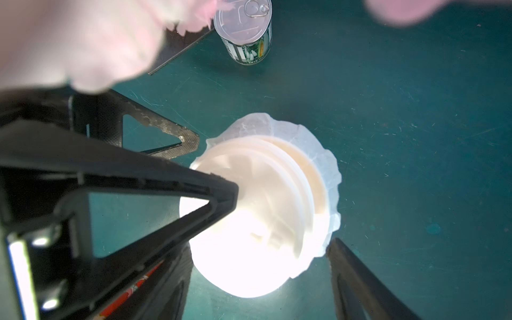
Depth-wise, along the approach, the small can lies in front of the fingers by 0.213 metres.
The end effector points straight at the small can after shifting 0.019 metres left and 0.123 metres up.
